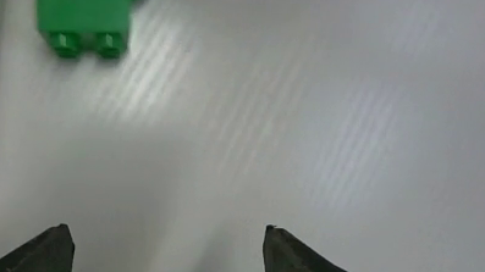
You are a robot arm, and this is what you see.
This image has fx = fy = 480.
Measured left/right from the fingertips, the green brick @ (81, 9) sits 29 mm left.
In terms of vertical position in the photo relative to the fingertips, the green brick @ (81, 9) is further up.
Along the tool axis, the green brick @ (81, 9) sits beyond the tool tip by 67 mm.
